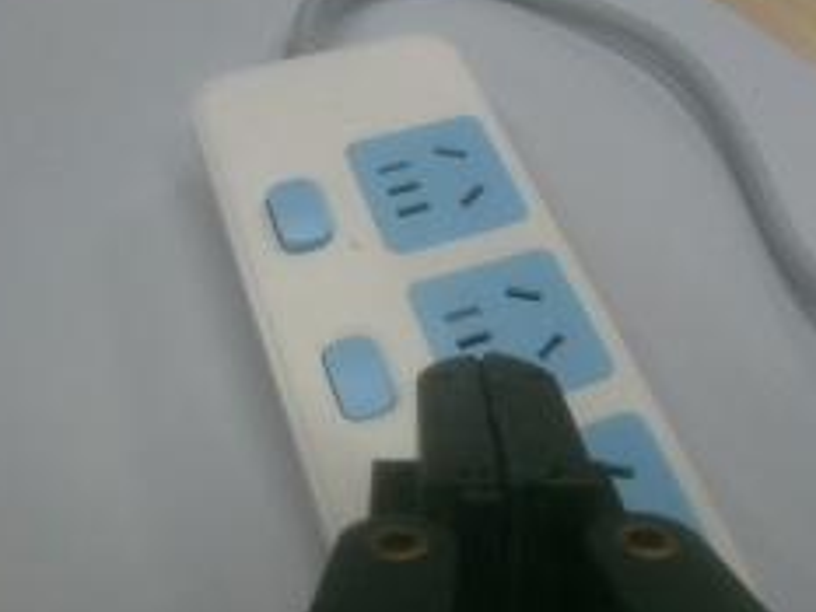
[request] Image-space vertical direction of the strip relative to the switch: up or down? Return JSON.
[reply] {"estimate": "up"}
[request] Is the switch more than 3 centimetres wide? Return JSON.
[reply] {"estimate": false}
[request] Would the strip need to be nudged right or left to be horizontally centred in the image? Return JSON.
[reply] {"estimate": "right"}
